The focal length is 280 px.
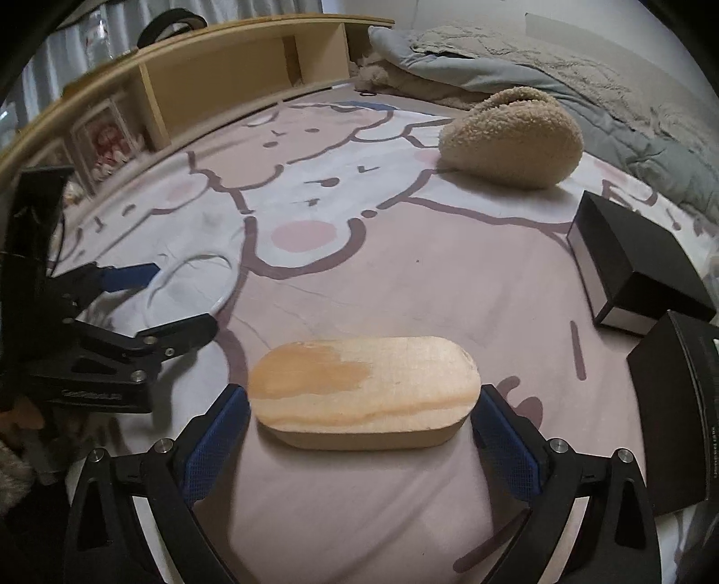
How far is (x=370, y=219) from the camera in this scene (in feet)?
0.666

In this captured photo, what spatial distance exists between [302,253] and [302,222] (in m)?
0.044

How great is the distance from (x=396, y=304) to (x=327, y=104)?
0.494 meters

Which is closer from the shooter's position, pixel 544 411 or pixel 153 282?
pixel 544 411

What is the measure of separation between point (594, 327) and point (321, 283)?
0.559 ft

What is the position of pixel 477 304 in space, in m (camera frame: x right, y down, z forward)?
(0.063, -0.003, 0.141)

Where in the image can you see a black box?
[633, 261]

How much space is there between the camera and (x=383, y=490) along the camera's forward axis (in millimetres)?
87

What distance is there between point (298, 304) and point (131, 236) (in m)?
0.254

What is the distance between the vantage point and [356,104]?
0.442 metres

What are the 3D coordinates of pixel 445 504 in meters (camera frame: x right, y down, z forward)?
(0.031, 0.072, 0.081)

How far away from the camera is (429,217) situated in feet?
0.648

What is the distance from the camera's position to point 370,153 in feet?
1.014

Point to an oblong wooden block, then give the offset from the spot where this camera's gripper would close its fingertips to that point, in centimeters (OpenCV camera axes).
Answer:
[362,392], offset (-0.1, -0.8, -3.8)

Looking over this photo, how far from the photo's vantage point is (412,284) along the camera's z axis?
15.4cm

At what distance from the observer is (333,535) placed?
0.076 m

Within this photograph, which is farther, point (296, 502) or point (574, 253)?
point (574, 253)

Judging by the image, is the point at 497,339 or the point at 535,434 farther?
the point at 497,339

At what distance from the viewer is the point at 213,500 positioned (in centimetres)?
8.3
